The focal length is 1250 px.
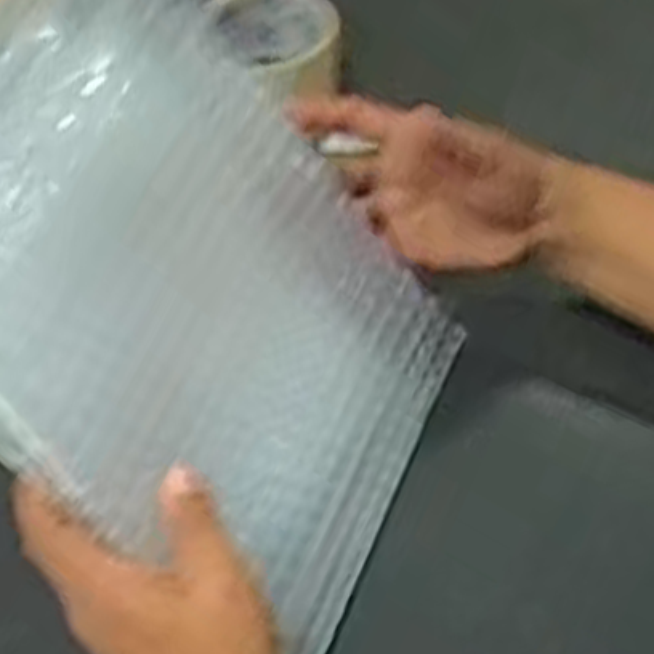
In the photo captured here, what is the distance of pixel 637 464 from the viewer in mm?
603

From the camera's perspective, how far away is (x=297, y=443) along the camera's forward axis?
1.729 ft

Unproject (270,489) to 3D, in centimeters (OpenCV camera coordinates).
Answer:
(-2.3, 6.6, 50.7)

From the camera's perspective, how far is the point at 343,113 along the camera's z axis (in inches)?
23.89

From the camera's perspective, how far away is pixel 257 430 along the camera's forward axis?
0.513 metres

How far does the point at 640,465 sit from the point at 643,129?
908mm

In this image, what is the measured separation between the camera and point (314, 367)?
55.3cm

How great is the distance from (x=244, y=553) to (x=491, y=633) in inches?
7.36

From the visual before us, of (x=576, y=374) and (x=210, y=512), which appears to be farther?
(x=576, y=374)

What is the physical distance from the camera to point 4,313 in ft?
1.384

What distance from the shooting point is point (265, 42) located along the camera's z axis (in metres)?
0.782

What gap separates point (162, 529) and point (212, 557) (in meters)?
0.022

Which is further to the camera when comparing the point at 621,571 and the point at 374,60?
the point at 374,60

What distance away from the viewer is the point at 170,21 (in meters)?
0.550

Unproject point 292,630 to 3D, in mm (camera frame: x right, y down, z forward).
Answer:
(-14, 124, 506)

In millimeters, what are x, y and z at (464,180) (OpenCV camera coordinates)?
(64, -68, 595)

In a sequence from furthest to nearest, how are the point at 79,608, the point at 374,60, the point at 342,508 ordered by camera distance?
the point at 374,60, the point at 342,508, the point at 79,608

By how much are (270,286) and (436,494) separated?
150mm

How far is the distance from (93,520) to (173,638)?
2.05 inches

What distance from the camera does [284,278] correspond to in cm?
55.5

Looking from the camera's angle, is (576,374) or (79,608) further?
(576,374)

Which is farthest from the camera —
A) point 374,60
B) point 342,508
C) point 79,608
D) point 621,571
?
point 374,60

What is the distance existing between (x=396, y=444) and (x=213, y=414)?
0.111 metres
